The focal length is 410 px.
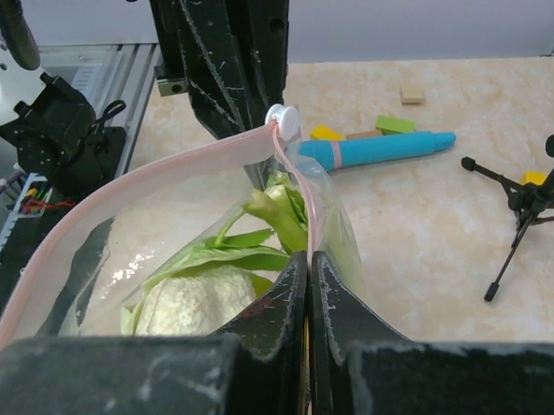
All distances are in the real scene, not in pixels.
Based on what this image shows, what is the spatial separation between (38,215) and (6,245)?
0.05 meters

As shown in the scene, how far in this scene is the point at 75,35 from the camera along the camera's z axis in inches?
29.03

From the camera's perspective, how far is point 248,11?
0.615 ft

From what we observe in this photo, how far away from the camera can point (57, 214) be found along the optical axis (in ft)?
1.76

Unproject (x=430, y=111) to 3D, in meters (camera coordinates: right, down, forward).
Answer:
(0.232, -0.145, 0.589)

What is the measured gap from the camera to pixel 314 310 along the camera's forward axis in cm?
9.9

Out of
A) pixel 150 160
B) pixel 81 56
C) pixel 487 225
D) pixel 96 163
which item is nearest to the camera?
pixel 487 225

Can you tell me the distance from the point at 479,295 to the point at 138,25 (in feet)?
2.24

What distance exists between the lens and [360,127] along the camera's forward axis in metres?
0.58

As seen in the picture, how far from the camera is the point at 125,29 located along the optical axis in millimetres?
723

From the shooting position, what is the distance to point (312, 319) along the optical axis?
0.10 metres

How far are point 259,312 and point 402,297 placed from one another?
0.38m

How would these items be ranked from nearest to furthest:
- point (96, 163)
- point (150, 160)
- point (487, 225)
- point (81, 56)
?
point (487, 225)
point (96, 163)
point (150, 160)
point (81, 56)

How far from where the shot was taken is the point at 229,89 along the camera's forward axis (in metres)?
0.20

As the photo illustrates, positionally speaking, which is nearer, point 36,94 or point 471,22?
point 36,94

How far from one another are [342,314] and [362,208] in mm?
429

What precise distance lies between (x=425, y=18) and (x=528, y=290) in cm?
48.7

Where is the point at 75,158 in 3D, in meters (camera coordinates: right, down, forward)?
(-0.234, -0.058, 0.501)

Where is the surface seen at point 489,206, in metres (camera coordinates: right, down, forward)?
(0.272, -0.002, 0.488)

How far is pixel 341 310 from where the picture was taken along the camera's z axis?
0.09 m

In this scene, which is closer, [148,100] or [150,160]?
[150,160]

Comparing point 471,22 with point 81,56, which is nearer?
point 471,22

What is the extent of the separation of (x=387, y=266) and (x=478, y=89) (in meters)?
0.35
